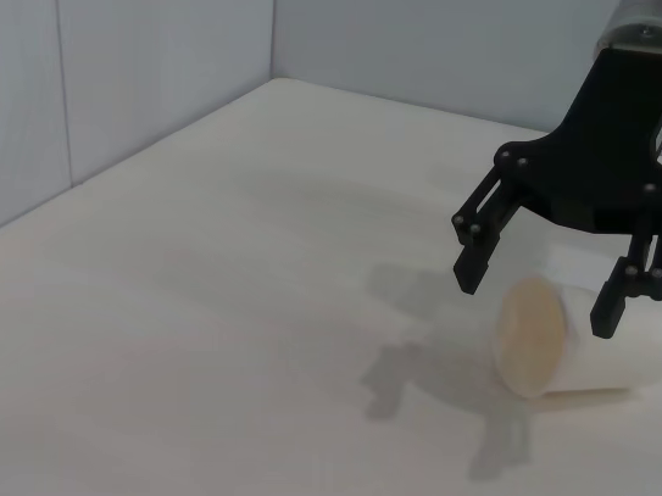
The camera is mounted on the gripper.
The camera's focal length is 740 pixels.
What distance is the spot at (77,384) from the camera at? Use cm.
41.3 cm.

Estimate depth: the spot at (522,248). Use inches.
24.1 in.

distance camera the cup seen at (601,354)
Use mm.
420 mm.

